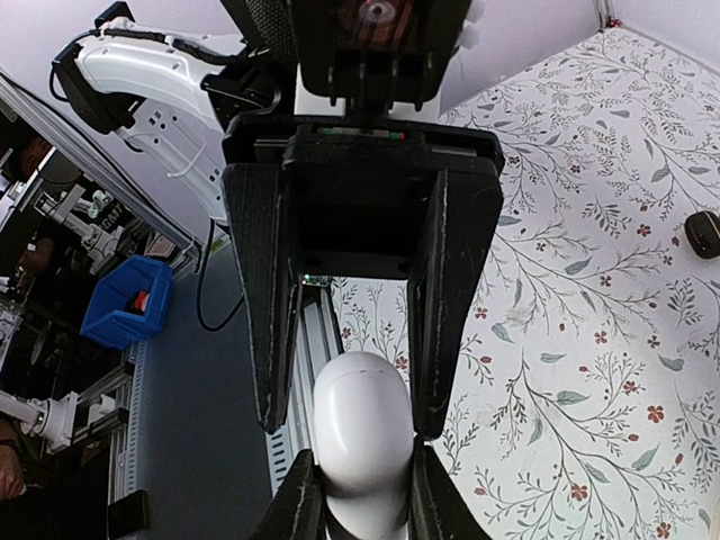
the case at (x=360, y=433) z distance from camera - 3.0 inches.
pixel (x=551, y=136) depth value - 18.8 inches.
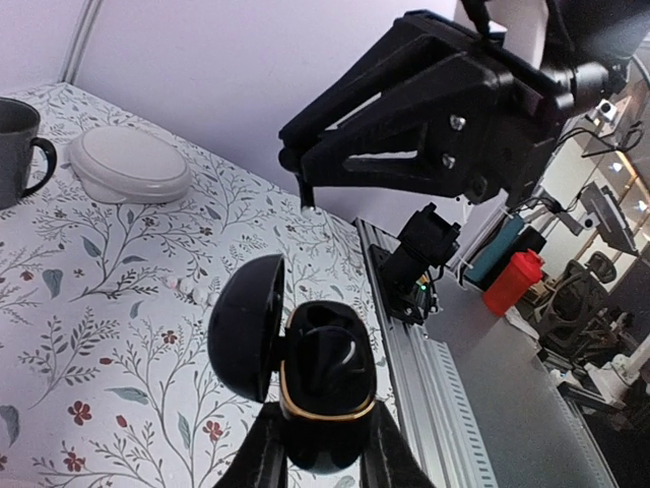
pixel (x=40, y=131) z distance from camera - 14.6 inches.
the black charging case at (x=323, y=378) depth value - 2.7 inches.
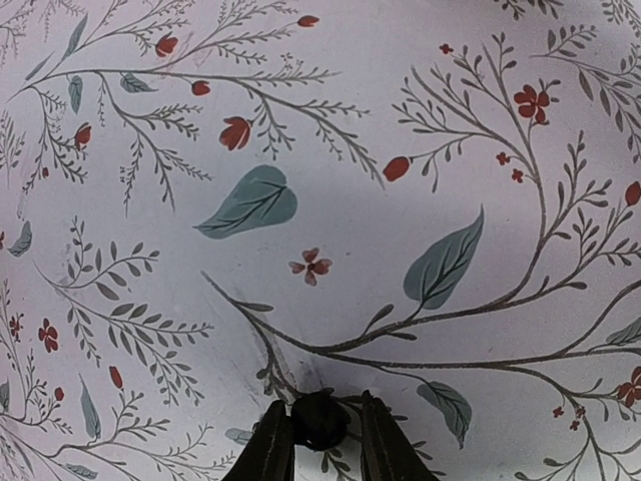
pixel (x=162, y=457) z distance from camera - 4.2 inches.
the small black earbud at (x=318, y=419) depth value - 3.6 inches.
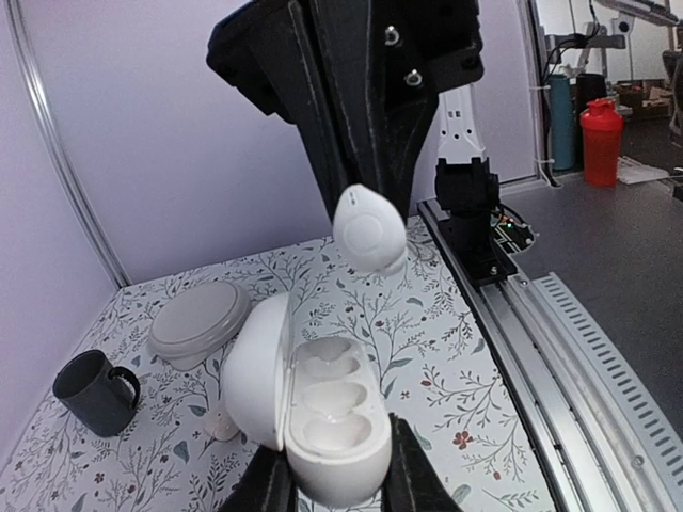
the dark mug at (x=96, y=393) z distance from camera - 13.5 inches.
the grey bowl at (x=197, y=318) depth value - 20.5 inches.
